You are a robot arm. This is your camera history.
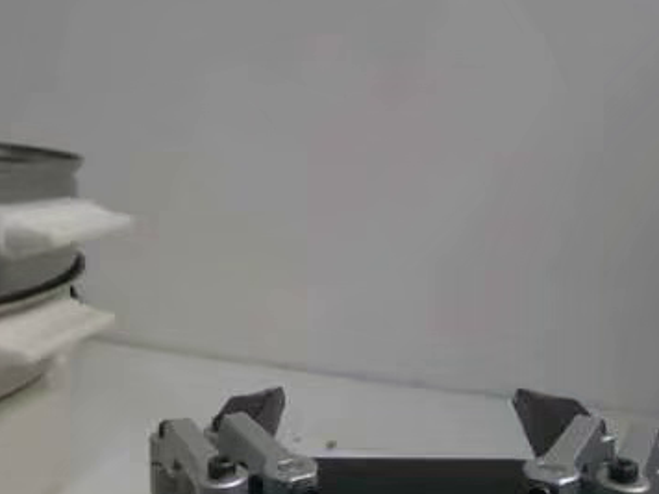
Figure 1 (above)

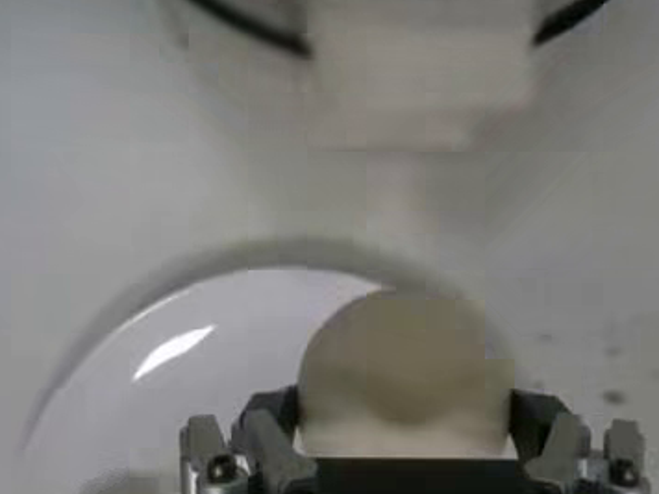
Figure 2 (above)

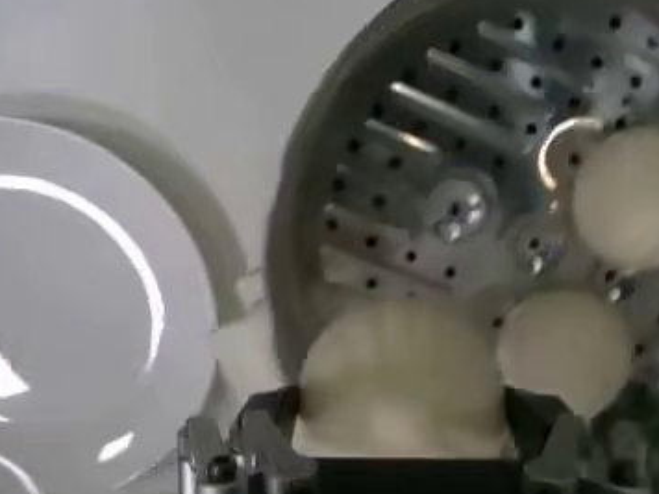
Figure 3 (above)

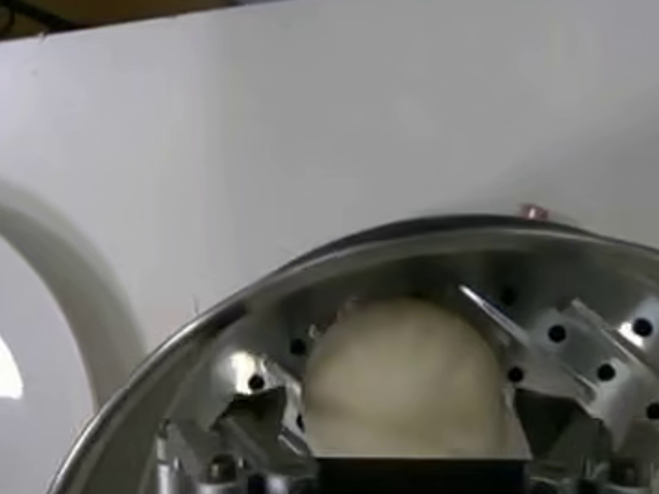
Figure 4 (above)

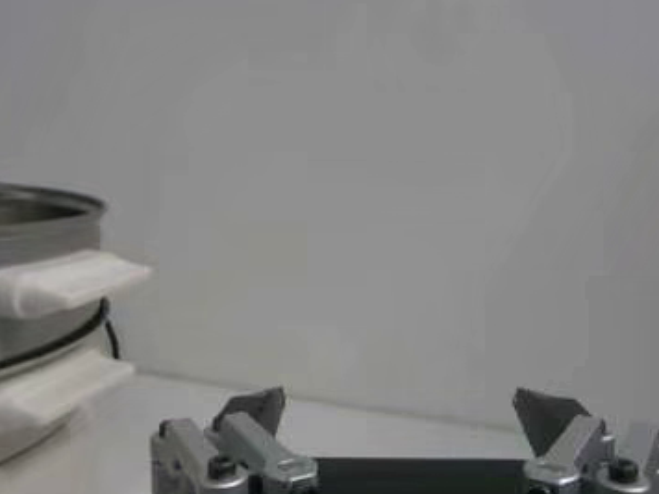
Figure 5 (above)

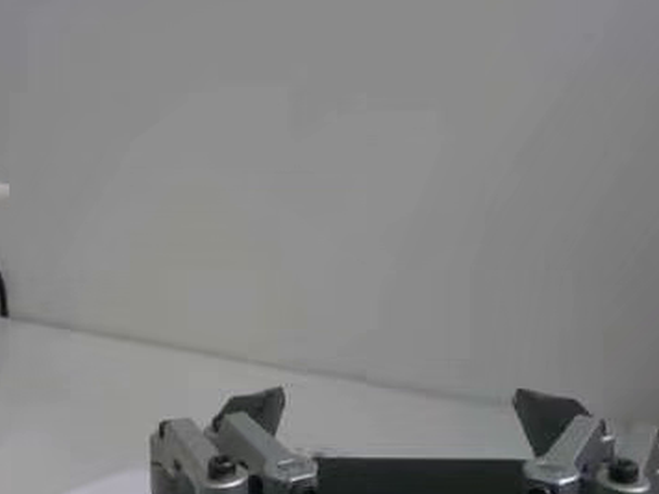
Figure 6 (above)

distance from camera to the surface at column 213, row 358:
62 cm.
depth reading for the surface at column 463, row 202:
55 cm.
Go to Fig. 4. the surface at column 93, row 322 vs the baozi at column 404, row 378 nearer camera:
The baozi at column 404, row 378.
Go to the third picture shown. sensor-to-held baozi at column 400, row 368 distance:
23 cm.
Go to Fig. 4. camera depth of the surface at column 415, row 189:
38 cm.
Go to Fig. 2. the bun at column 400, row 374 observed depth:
23 cm.
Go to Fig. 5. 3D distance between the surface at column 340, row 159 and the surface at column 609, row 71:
26 cm.
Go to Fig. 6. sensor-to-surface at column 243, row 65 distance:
57 cm.
